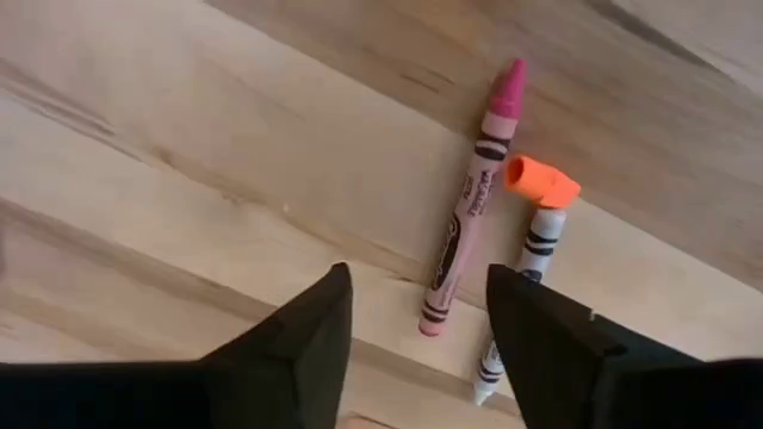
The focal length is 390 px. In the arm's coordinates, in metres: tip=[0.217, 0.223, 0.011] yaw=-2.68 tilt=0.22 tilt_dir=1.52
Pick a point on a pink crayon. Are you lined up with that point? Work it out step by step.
Pink crayon: pixel (467, 204)
Going straight down, the gripper lands at: (428, 240)
Error right in the image: about 0.011 m
Error up in the image: about 0.016 m
Image right, in the arm's axes = (cos(yaw), sin(yaw)) = (cos(-2.68), sin(-2.68)) = (-0.895, -0.445)
Image up, in the arm's axes = (-sin(yaw), cos(yaw)) = (0.445, -0.895)
Move = error right * image right + error up * image up = 0.011 * (-0.895, -0.445) + 0.016 * (0.445, -0.895) = (-0.003, -0.019) m
New position = tip + move = (0.217, 0.223) + (-0.003, -0.019) = (0.214, 0.204) m
Distance to move = sqrt((-0.003)^2 + (-0.019)^2) = 0.019 m
Lined up (within 0.02 m)? 0.019 < 0.02, so yes
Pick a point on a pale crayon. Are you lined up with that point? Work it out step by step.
Pale crayon: pixel (544, 238)
Going straight down, the gripper lands at: (428, 240)
Error right in the image: about 0.034 m
Error up in the image: about 0.008 m
Image right, in the arm's axes = (cos(yaw), sin(yaw)) = (cos(-2.68), sin(-2.68)) = (-0.895, -0.445)
Image up, in the arm's axes = (-sin(yaw), cos(yaw)) = (0.445, -0.895)
Move = error right * image right + error up * image up = 0.034 * (-0.895, -0.445) + 0.008 * (0.445, -0.895) = (-0.027, -0.022) m
New position = tip + move = (0.217, 0.223) + (-0.027, -0.022) = (0.190, 0.201) m
Distance to move = sqrt((-0.027)^2 + (-0.022)^2) = 0.035 m
Lined up (within 0.02 m)? 0.035 >= 0.02, so no
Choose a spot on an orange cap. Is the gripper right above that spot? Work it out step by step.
Orange cap: pixel (544, 182)
Going straight down, the gripper lands at: (428, 240)
Error right in the image: about 0.029 m
Error up in the image: about 0.026 m
Image right, in the arm's axes = (cos(yaw), sin(yaw)) = (cos(-2.68), sin(-2.68)) = (-0.895, -0.445)
Image up, in the arm's axes = (-sin(yaw), cos(yaw)) = (0.445, -0.895)
Move = error right * image right + error up * image up = 0.029 * (-0.895, -0.445) + 0.026 * (0.445, -0.895) = (-0.014, -0.036) m
New position = tip + move = (0.217, 0.223) + (-0.014, -0.036) = (0.203, 0.187) m
Distance to move = sqrt((-0.014)^2 + (-0.036)^2) = 0.039 m
Lined up (within 0.02 m)? 0.039 >= 0.02, so no
